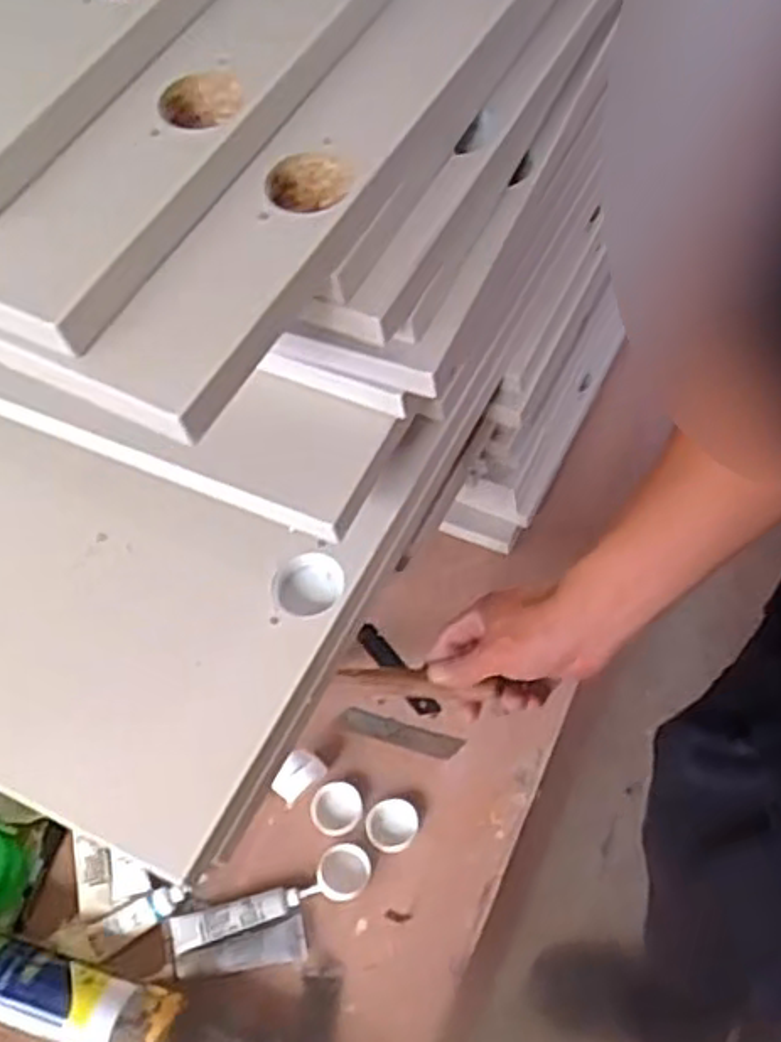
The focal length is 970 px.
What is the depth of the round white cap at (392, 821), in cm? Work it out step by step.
Edges: (392, 797), (392, 853)
Physical size ≈ 4.3 cm
Size in pixels = 853 - 797 = 56 px
Distance from the camera = focal length · physical size / size in pixels = 970 · 4.3 / 56 = 74.5 cm
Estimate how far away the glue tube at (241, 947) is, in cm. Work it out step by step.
Edges: (175, 975), (305, 927)
Physical size ≈ 9.8 cm
Size in pixels = √((305 - 175)² + (975 - 927)²) = 139 px
Distance from the camera = focal length · physical size / size in pixels = 970 · 9.8 / 139 = 68.4 cm
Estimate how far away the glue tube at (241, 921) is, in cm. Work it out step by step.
Edges: (170, 939), (316, 890)
Physical size ≈ 11.1 cm
Size in pixels = √((316 - 170)² + (939 - 890)²) = 154 px
Distance from the camera = focal length · physical size / size in pixels = 970 · 11.1 / 154 = 69.9 cm
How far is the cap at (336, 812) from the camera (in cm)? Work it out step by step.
Edges: (336, 780), (336, 837)
Physical size ≈ 4.4 cm
Size in pixels = 837 - 780 = 57 px
Distance from the camera = focal length · physical size / size in pixels = 970 · 4.4 / 57 = 74.9 cm
